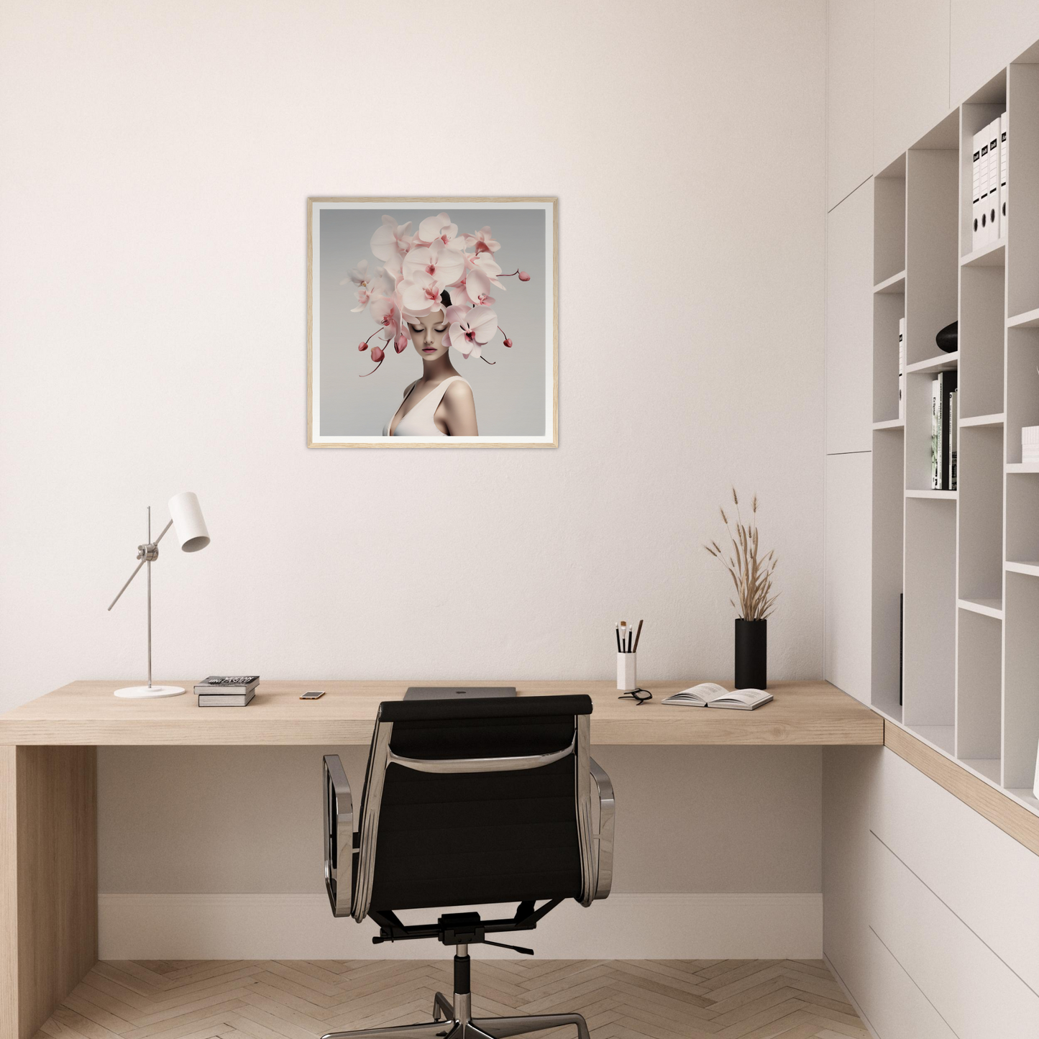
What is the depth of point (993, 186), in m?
1.90
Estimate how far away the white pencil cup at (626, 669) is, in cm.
274.6
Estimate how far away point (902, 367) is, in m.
2.36
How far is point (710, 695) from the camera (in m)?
2.57
